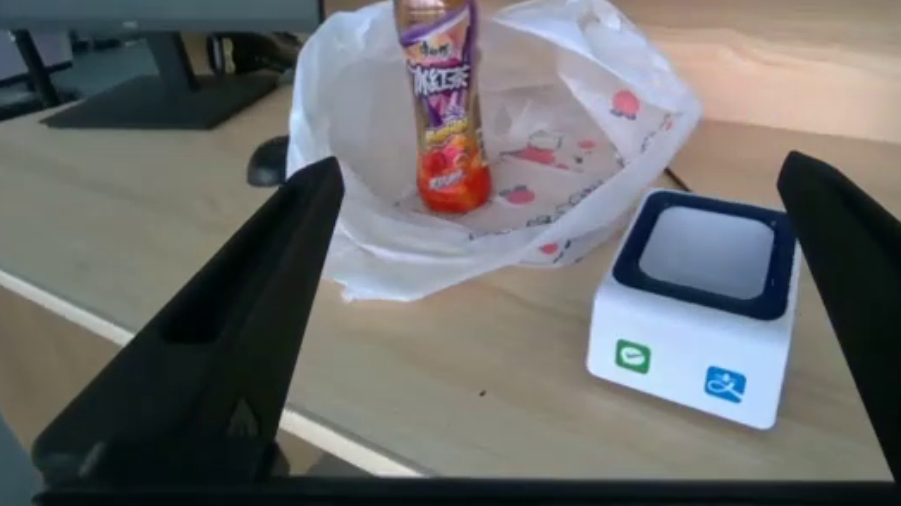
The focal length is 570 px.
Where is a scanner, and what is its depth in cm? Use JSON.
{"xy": [698, 308], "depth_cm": 28.9}
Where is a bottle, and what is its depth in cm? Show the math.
Location: (441, 104)
Edge pixels: (410, 76), (475, 68)
Apparent span = sqrt((475 - 410)^2 + (76 - 68)^2) = 65 px
Real span: about 5.0 cm
Distance = focal length * real span / apparent span = 570 * 5.0 / 65 = 43.8 cm
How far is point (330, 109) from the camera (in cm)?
47.6
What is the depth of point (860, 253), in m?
0.093
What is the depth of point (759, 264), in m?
0.311
